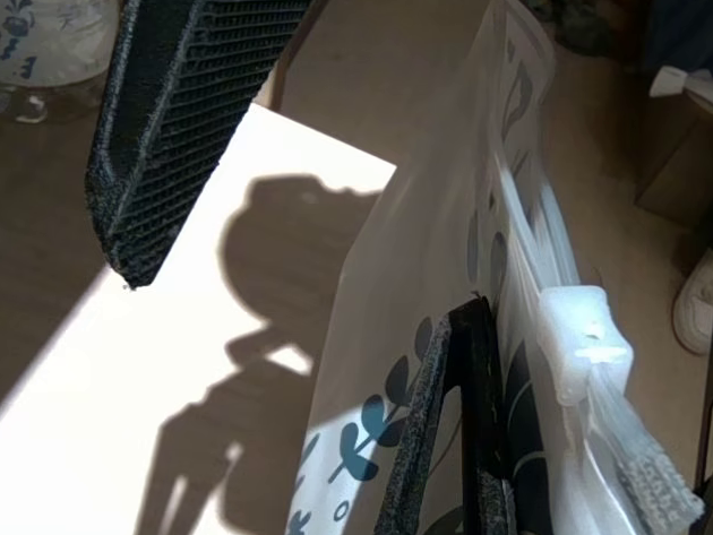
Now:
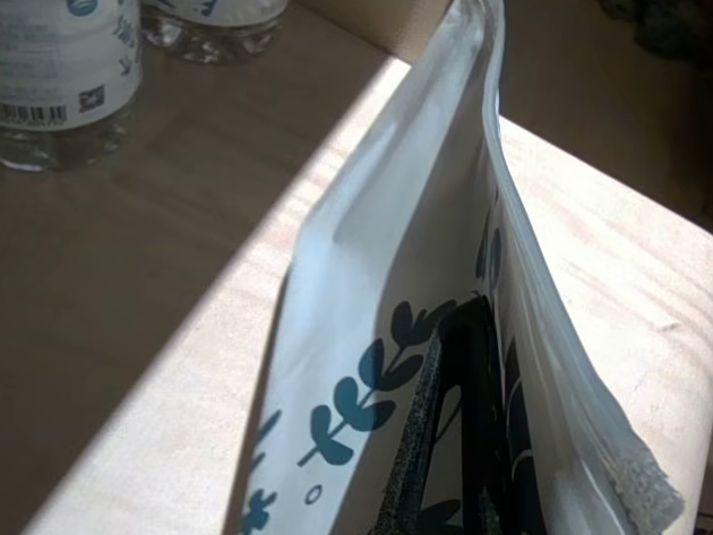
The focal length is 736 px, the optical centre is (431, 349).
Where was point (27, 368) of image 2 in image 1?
out of view
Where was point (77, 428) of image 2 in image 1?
out of view
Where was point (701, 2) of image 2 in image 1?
out of view
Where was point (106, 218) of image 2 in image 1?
out of view
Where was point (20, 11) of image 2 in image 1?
out of view
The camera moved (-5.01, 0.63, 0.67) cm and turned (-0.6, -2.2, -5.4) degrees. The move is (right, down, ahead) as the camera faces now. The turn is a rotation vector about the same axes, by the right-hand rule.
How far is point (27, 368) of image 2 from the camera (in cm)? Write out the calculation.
In image 1: out of view, so can't triangulate
Estimated depth ≈ 22.7 cm
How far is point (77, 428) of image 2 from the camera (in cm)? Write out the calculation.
In image 1: out of view, so can't triangulate
Estimated depth ≈ 22.2 cm
